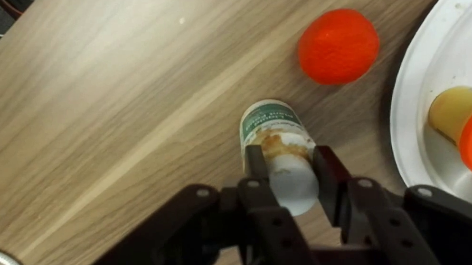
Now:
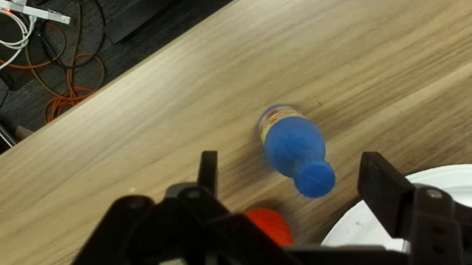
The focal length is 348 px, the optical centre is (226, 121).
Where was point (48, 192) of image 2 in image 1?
[92, 37]
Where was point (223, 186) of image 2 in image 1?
out of view
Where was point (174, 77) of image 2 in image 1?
out of view
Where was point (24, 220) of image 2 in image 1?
[73, 74]
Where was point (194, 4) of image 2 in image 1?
out of view
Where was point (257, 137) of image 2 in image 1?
out of view
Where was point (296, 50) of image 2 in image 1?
out of view
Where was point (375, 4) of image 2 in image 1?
out of view
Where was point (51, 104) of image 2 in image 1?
hidden
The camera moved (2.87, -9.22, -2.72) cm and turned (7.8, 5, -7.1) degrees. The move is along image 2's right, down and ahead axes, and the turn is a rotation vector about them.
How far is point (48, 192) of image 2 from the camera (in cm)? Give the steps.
In image 1: (92, 37)
Lens distortion: small
Corrected for the turn = (92, 37) rotated by (-7.8, -5, 7.1) degrees = (69, 66)
Shift in y = 66 - 192 = -126 px
Pixels from centre = 66 - 121 = -55 px
Depth = (focal length * move down - pixels from centre * move ahead) / shift = (348 * (-9.22) - (-55) * (-2.72)) / (-126) = (-3208.56 - 149.6) / (-126) = -3358.16 / (-126) = 26.7 cm
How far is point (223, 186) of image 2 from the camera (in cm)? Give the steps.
In image 1: out of view, so can't triangulate
Depth by eye: about 26.2 cm
